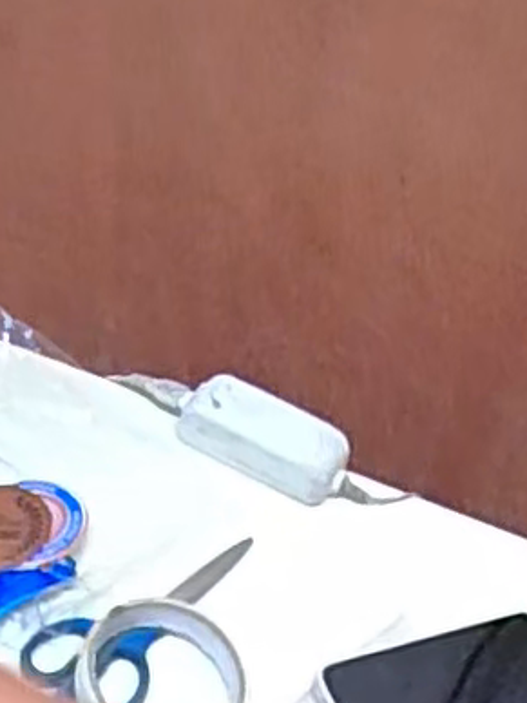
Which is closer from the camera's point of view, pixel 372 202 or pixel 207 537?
pixel 207 537

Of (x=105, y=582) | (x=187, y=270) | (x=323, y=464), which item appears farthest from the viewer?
(x=187, y=270)

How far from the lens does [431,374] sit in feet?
3.004

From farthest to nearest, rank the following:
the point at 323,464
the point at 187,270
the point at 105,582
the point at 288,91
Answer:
the point at 187,270 → the point at 288,91 → the point at 323,464 → the point at 105,582

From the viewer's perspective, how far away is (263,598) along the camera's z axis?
2.155 feet

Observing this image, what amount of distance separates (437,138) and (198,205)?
218 mm

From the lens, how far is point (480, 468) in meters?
0.961

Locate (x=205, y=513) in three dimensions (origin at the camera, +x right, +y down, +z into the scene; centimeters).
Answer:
(-3.5, 9.9, 70.1)

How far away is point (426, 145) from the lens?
833 mm

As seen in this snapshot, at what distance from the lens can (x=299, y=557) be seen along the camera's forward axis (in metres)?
0.686

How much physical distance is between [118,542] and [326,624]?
0.421 ft

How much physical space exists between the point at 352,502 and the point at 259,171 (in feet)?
0.960

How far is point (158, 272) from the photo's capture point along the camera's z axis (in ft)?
3.271

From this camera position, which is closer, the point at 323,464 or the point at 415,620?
the point at 415,620

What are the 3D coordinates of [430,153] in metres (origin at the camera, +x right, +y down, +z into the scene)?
(0.116, -0.140, 0.833)

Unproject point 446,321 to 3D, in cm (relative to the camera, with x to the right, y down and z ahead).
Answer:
(13.5, -2.2, 87.7)

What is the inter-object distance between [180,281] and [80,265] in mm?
123

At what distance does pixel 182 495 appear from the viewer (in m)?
0.710

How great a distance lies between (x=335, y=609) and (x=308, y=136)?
0.368 metres

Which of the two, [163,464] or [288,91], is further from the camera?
[288,91]

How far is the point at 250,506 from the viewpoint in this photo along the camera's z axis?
0.712 meters

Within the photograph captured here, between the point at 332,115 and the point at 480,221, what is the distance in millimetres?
131

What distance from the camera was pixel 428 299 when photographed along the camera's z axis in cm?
86.4
